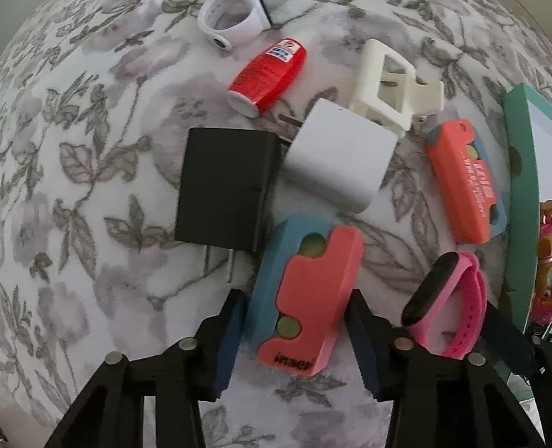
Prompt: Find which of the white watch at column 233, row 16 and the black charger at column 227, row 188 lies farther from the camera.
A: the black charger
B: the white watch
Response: B

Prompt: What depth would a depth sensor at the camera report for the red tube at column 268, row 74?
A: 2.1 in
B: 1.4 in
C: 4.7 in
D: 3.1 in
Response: C

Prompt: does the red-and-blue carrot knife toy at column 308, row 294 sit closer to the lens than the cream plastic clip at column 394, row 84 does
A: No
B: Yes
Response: B

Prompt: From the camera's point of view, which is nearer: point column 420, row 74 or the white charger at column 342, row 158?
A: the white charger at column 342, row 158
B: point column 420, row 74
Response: A

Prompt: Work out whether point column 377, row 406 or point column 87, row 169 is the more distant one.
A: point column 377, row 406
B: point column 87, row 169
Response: B

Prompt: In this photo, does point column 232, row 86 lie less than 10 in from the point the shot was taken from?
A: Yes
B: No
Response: A

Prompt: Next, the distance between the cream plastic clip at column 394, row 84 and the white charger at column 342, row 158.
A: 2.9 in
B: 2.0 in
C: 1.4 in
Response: A

